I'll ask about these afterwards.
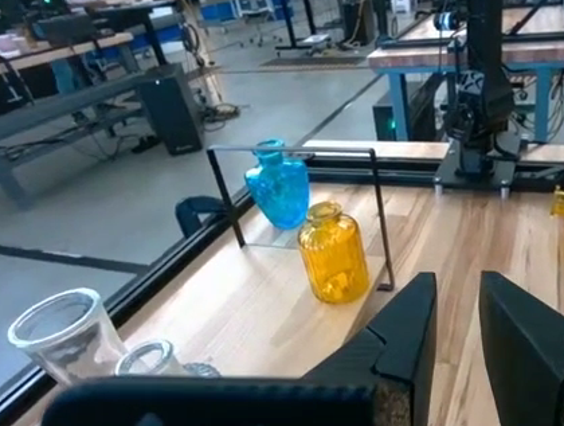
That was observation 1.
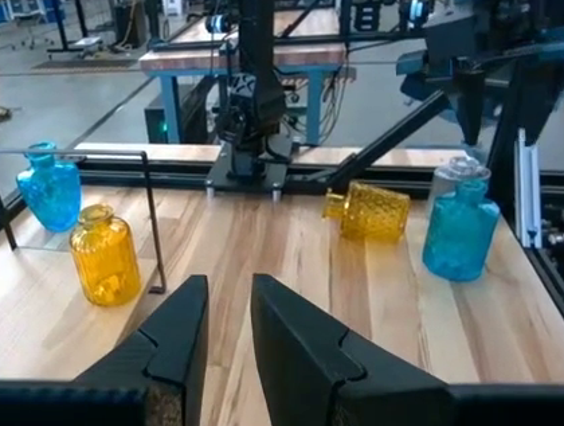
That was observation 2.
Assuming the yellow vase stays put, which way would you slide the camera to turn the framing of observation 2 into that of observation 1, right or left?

Left.

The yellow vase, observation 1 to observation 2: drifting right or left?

Left.

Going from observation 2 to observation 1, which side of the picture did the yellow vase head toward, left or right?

Right.

